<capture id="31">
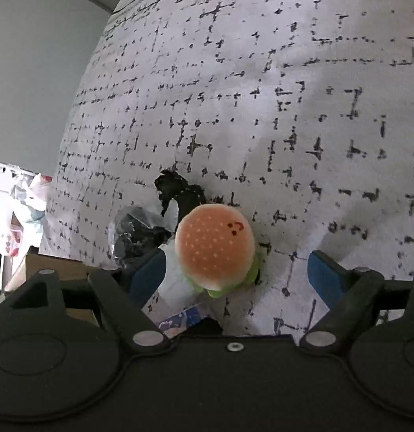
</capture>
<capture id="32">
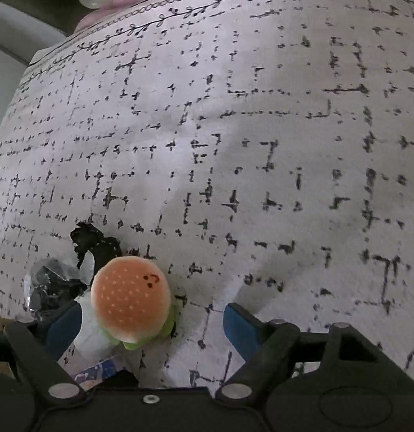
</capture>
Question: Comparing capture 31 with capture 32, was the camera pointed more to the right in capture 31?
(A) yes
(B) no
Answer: B

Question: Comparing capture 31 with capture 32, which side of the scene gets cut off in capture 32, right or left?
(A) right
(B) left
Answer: B

